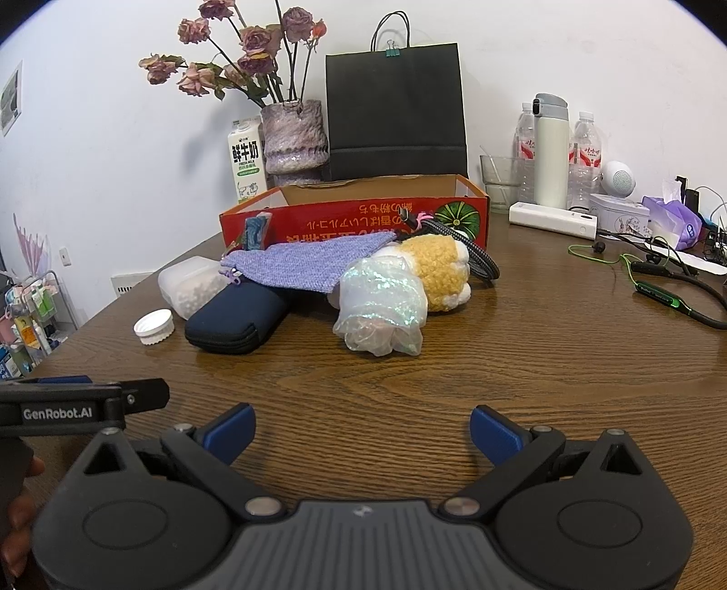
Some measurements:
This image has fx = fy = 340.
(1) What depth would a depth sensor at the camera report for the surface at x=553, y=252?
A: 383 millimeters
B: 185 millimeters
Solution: A
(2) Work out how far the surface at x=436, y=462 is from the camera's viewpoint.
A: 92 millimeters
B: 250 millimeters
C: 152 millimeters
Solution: C
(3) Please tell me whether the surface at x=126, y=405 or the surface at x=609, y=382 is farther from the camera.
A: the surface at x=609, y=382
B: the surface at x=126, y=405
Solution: A
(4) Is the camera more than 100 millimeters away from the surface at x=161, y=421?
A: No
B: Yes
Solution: B
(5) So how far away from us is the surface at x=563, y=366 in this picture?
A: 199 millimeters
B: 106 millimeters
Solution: A
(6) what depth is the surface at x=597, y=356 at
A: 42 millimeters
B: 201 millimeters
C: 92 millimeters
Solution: B
